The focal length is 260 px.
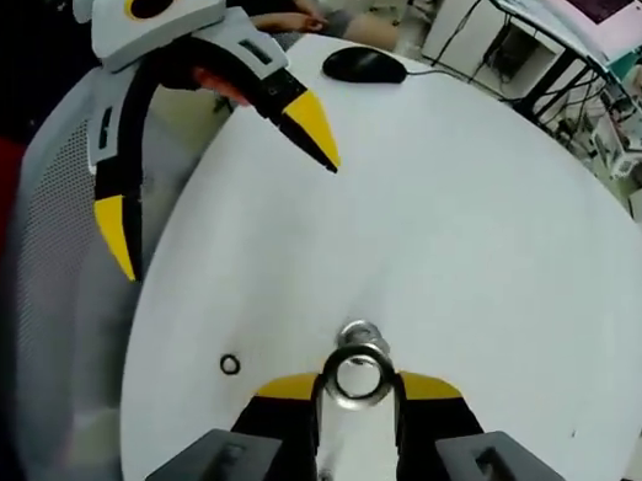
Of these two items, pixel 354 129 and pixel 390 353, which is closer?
pixel 390 353

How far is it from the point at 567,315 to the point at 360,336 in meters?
0.289

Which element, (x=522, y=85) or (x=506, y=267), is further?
(x=522, y=85)

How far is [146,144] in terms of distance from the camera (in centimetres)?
19.8

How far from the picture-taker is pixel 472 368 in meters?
0.197

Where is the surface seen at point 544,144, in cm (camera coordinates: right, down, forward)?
(35.9, -17.1, 29.1)

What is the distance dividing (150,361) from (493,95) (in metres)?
1.931

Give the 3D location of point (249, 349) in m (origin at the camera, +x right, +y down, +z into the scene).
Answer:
(-0.062, 0.090, 0.200)

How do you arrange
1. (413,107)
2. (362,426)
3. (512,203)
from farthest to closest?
(413,107), (512,203), (362,426)

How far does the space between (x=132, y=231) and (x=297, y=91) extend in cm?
12.1

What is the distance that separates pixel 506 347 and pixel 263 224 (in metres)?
0.272

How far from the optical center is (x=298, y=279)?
0.716ft

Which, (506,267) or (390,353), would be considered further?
(506,267)

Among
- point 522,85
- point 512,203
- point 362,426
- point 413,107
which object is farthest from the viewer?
point 522,85

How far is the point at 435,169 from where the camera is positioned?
25.7 cm

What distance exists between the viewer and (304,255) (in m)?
0.225

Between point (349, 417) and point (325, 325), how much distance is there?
3.37 inches

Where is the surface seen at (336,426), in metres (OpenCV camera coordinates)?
(0.009, 0.157, 0.181)

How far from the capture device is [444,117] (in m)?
0.283

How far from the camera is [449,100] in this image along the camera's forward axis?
0.295 metres

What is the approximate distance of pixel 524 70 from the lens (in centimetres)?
111.5

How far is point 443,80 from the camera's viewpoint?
1.013 feet

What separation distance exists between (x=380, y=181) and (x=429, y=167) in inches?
2.43
